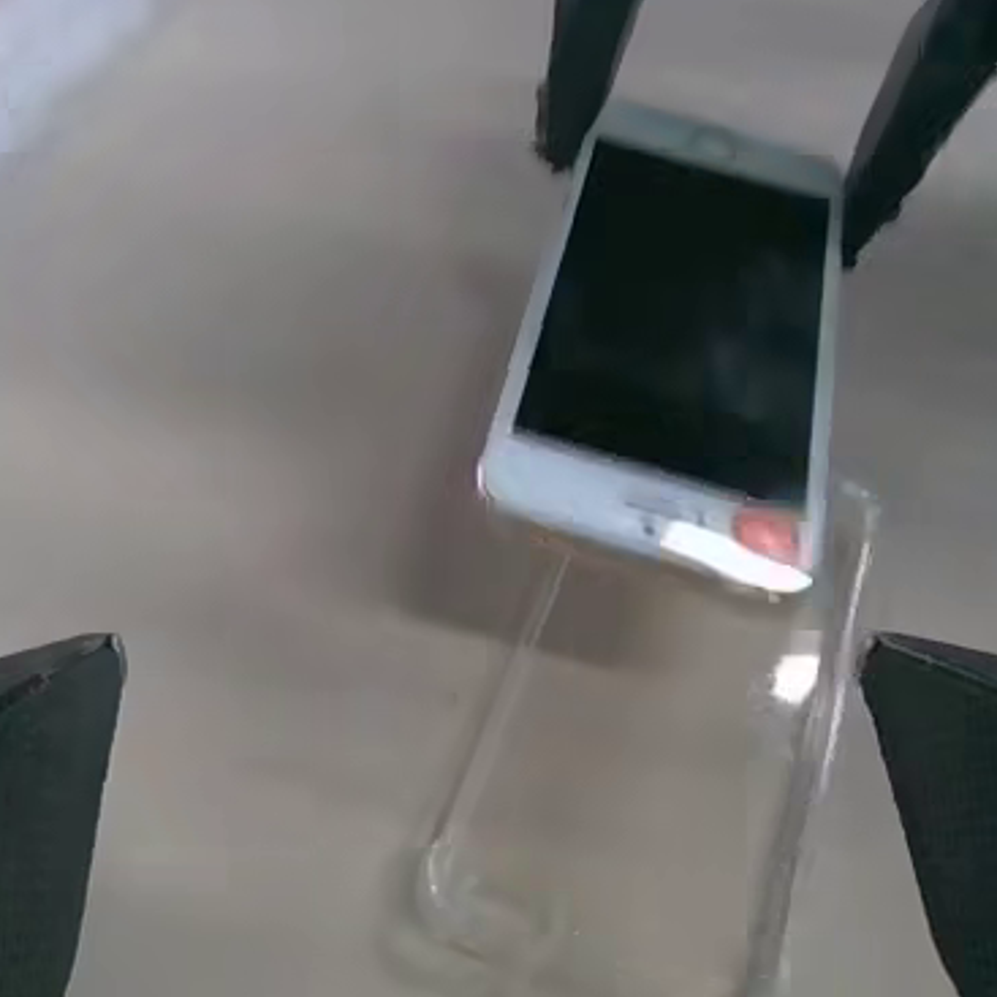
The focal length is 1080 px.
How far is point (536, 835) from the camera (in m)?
0.175
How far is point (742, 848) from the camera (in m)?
0.174
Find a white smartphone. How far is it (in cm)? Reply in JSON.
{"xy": [661, 414], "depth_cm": 18.1}
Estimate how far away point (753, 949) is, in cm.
16.4
